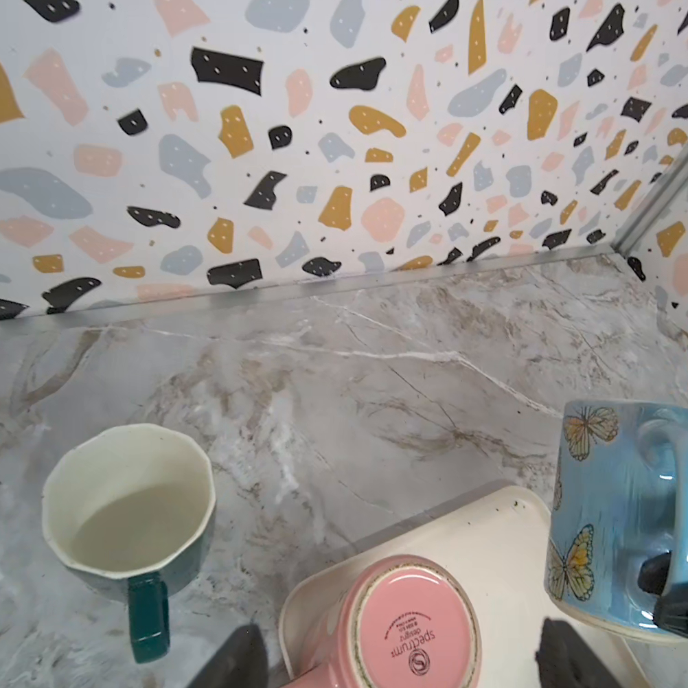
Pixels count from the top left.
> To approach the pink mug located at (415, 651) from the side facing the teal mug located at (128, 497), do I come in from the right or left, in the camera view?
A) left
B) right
A
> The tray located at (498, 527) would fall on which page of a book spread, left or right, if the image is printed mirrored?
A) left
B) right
A
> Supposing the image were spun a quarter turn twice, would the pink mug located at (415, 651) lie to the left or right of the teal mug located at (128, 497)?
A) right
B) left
B
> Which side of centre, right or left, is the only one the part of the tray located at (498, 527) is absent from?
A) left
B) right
A
